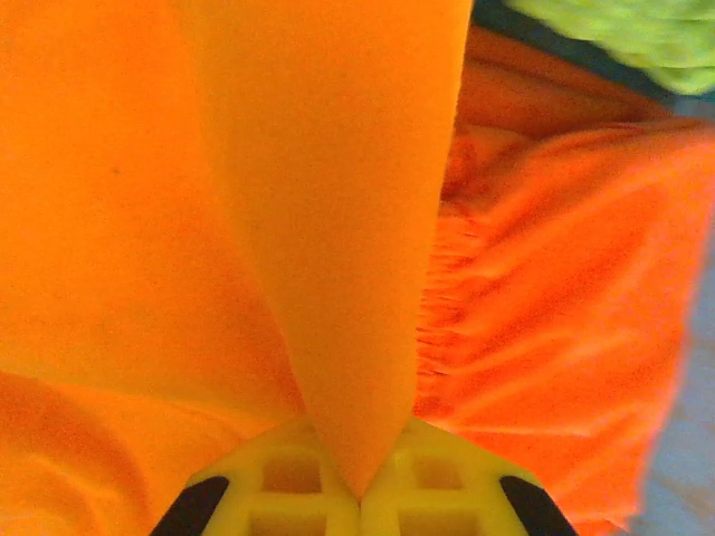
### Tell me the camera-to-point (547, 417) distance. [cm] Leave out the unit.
24.3

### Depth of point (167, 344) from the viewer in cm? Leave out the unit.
11.5

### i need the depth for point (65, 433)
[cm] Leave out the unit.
12.9

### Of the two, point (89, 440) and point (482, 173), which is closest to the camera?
point (89, 440)

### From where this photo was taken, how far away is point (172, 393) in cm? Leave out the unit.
11.6

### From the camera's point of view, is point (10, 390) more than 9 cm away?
yes

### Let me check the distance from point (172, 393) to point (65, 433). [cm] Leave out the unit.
4.3

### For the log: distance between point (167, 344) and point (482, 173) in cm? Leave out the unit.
15.9

